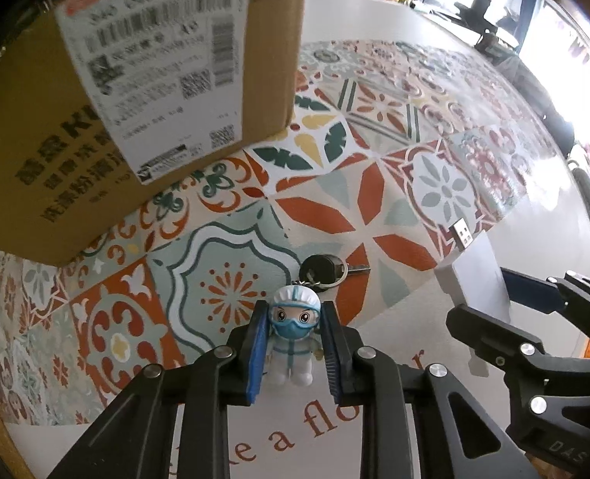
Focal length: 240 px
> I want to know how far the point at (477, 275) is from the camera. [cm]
9.8 centimetres
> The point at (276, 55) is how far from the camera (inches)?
4.0 inches
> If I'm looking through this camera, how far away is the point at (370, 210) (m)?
0.158 metres
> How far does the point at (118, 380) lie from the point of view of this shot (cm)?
11.1 centimetres
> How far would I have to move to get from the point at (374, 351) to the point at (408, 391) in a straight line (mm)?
20 millimetres
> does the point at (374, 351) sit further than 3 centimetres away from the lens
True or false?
True
